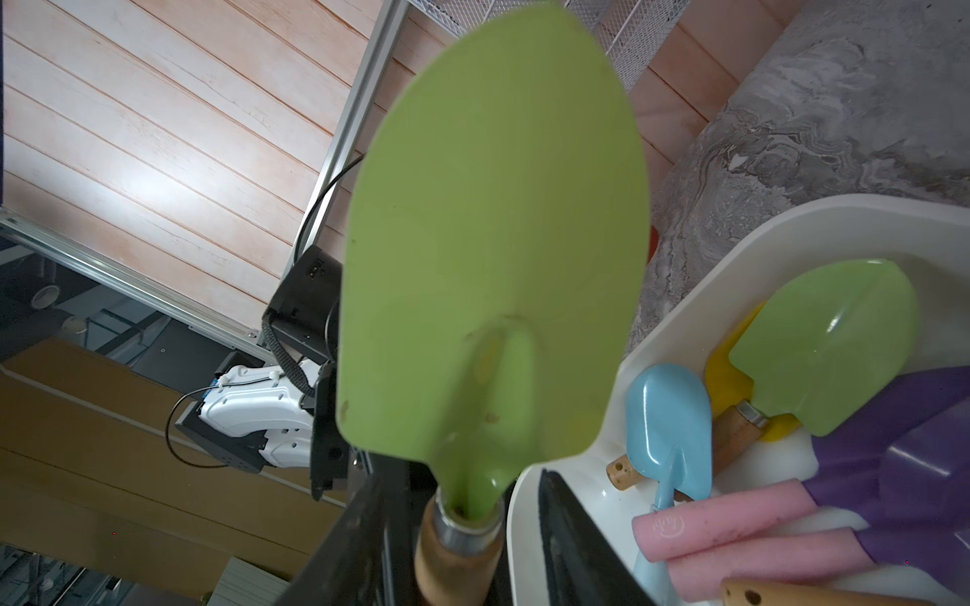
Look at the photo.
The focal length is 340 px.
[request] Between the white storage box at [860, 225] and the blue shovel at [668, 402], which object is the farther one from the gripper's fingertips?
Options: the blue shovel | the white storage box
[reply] the white storage box
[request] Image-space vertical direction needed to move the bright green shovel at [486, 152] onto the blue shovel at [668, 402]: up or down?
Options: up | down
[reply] down
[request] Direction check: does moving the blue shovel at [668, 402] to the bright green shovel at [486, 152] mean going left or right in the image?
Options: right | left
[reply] left
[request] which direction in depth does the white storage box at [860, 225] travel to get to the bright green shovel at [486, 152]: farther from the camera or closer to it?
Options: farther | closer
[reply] closer
